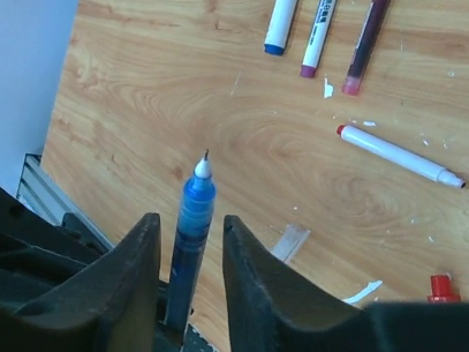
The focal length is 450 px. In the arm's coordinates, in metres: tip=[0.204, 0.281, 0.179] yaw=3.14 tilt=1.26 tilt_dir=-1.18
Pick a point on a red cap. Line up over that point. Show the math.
Red cap: pixel (440, 283)
Spot straight below the gripper: (408, 238)
Error right in the image ≈ 0.018 m
Error up in the image ≈ -0.024 m
Image right, in the arm's axes = (cos(yaw), sin(yaw)) = (cos(3.14), sin(3.14)) = (-1.000, 0.002)
Image up, in the arm's axes = (-sin(yaw), cos(yaw)) = (-0.002, -1.000)
Move = error right · image right + error up · image up = 0.018 · (-1.000, 0.002) + (-0.024) · (-0.002, -1.000) = (-0.018, 0.024) m
New position = tip + move = (0.204, 0.281) + (-0.018, 0.024) = (0.186, 0.305) m
Length of the move = √((-0.018)² + 0.024²) = 0.030 m
Lined up before moving (within 0.02 m)? 0.030 ≥ 0.02, so no
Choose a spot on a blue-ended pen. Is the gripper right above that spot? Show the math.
Blue-ended pen: pixel (199, 189)
Spot straight below the gripper: (408, 238)
Error right in the image ≈ 0.021 m, after correcting for the viewing angle (in raw pixels, the point is left of the landing spot)
Error up in the image ≈ 0.008 m
Image right, in the arm's axes = (cos(yaw), sin(yaw)) = (cos(3.14), sin(3.14)) = (-1.000, 0.002)
Image up, in the arm's axes = (-sin(yaw), cos(yaw)) = (-0.002, -1.000)
Move = error right · image right + error up · image up = 0.021 · (-1.000, 0.002) + 0.008 · (-0.002, -1.000) = (-0.021, -0.008) m
New position = tip + move = (0.204, 0.281) + (-0.021, -0.008) = (0.183, 0.273) m
Length of the move = √((-0.021)² + (-0.008)²) = 0.022 m
Lined up (within 0.02 m)? 0.022 ≥ 0.02, so no
